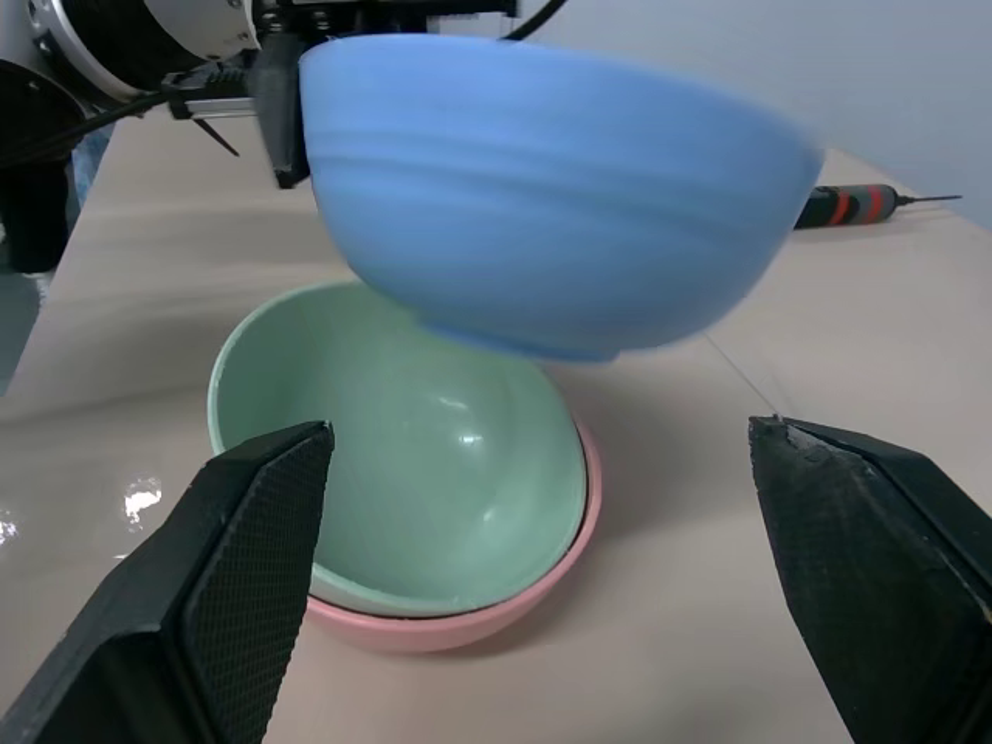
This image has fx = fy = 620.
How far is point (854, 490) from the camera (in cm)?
7.2
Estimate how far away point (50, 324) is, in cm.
33.2
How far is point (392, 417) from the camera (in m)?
0.26
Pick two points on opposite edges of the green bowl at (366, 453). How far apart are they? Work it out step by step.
Actual size ≈ 12.4 cm
Opposite edges: (210, 381), (568, 546)
Size in the image = sqrt((568 - 210)^2 + (546 - 381)^2) = 394 px
